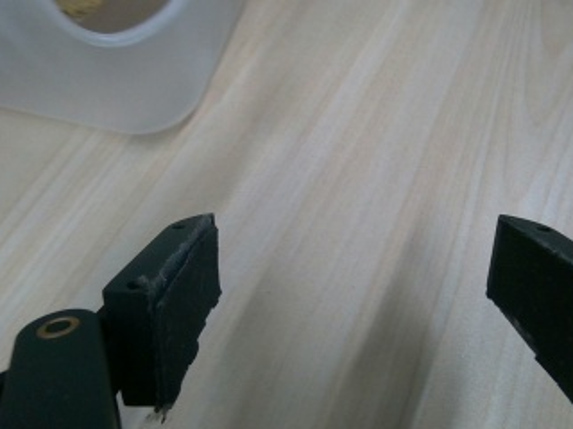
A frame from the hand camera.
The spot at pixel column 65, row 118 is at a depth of 15 centimetres.
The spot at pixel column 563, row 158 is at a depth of 14 centimetres.
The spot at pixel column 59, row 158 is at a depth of 15 centimetres.
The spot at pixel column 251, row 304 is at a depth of 12 centimetres.
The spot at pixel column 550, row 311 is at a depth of 7 centimetres.
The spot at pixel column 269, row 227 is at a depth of 13 centimetres.
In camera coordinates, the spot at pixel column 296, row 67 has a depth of 16 centimetres.
